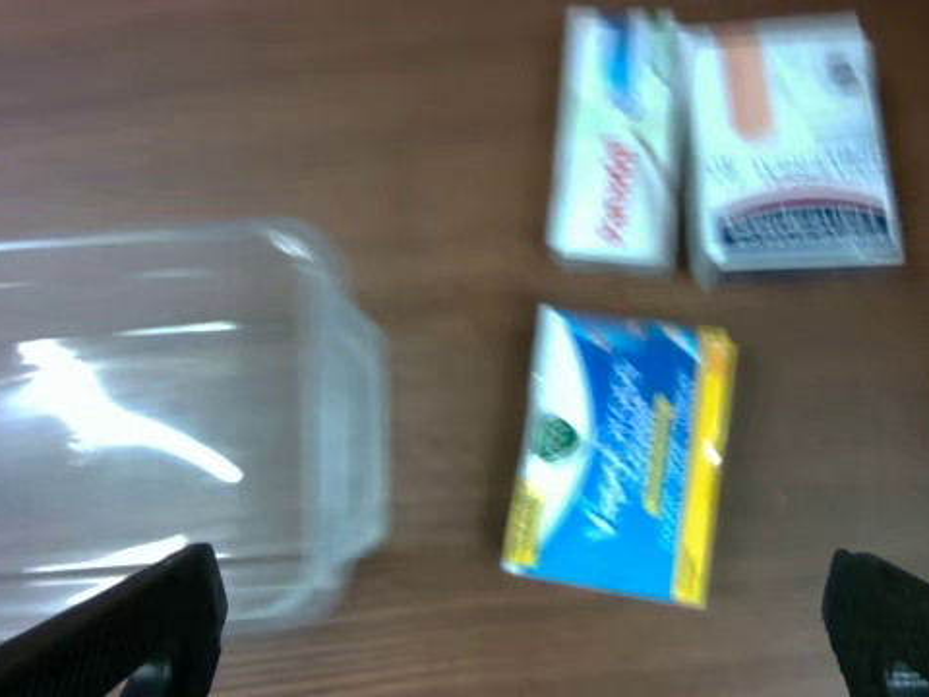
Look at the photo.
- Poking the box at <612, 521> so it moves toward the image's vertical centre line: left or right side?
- Right
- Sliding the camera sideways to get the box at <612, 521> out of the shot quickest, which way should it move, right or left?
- Left
